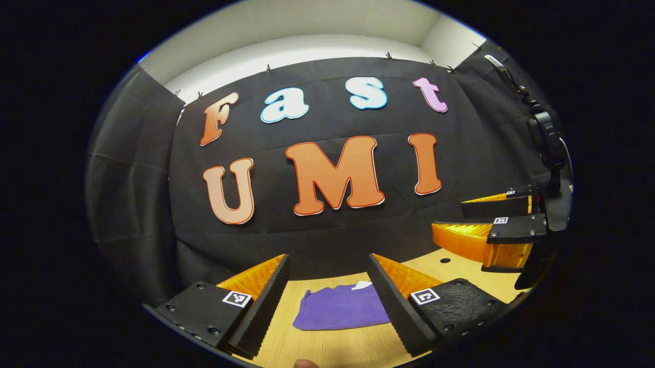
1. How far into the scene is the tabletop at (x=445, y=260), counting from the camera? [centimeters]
Approximately 55.9 cm
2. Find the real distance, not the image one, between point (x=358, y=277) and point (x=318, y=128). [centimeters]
Approximately 84.5 cm
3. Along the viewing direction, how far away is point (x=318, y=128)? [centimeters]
Approximately 71.9 cm
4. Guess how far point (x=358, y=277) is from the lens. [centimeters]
Approximately 68.2 cm
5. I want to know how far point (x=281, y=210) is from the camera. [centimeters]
Approximately 71.5 cm
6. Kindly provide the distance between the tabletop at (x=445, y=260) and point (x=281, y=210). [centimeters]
Approximately 84.4 cm
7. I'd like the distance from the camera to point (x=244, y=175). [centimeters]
Approximately 71.6 cm
